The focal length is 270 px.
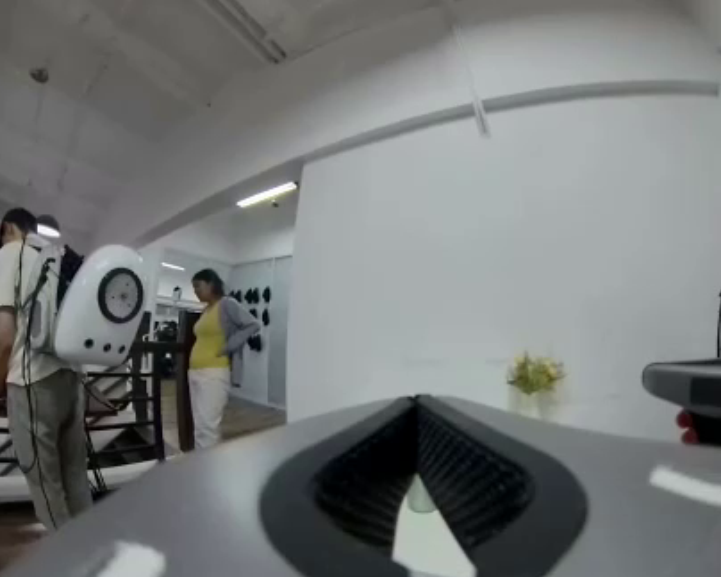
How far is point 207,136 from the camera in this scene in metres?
2.20

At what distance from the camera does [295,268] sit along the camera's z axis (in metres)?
1.37

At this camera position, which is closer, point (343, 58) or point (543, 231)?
point (543, 231)

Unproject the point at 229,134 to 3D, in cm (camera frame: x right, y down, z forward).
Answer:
(-111.9, -123.8, 196.6)

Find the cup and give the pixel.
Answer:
[420, 493]

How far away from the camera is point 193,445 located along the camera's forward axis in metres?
1.84

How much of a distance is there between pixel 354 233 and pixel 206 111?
8.485 feet

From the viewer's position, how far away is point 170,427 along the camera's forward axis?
256.6cm

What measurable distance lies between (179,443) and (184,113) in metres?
3.29

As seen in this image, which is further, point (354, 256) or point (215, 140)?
point (215, 140)

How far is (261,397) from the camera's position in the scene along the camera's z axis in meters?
4.14

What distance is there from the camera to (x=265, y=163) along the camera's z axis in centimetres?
159.1

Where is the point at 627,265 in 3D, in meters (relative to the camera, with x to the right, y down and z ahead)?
(0.878, -0.065, 0.635)

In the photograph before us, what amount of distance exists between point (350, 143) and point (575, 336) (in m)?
1.33

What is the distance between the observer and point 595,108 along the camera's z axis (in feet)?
2.35

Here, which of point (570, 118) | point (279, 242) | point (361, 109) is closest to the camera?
point (570, 118)

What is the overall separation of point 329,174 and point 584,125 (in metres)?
1.22

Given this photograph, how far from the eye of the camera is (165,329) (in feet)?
15.19
